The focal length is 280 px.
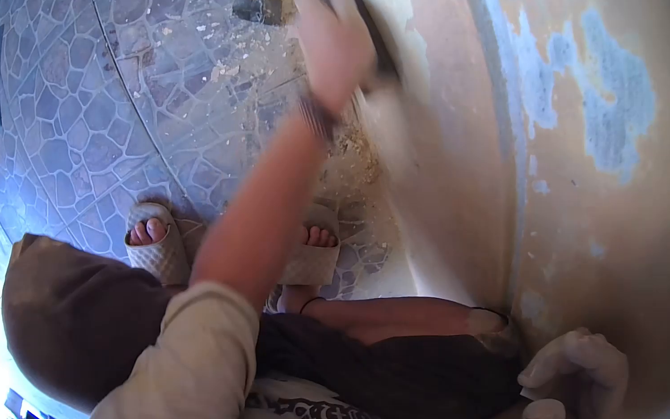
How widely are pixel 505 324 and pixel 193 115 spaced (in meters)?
0.464

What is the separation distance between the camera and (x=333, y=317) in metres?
0.393

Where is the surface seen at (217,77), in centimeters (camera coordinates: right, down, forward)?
(-16.6, -18.1, 32.8)

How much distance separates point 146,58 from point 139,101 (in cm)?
6.5

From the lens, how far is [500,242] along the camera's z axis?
0.207 m

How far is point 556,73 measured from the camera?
8.3cm

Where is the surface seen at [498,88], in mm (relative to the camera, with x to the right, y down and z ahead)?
(102, -73, 136)

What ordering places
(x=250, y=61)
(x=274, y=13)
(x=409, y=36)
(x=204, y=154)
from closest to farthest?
(x=409, y=36) → (x=274, y=13) → (x=250, y=61) → (x=204, y=154)

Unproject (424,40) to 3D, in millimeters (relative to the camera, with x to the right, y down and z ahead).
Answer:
(69, -126, 171)

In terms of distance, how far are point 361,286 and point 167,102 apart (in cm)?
51.8

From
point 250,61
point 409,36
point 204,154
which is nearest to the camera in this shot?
point 409,36

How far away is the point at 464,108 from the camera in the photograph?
174 mm

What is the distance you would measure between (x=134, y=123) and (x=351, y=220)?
0.407 meters

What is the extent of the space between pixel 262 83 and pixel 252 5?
11.8 centimetres

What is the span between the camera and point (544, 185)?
0.423 ft

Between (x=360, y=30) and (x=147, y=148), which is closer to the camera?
(x=360, y=30)

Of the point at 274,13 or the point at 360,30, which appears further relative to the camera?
the point at 274,13

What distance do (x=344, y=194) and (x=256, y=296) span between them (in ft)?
0.888

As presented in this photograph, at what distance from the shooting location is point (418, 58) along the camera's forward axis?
19.4 centimetres

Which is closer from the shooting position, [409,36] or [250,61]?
[409,36]

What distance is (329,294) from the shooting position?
574 millimetres

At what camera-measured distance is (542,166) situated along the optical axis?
12.4 cm

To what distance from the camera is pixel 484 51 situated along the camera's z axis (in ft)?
0.408
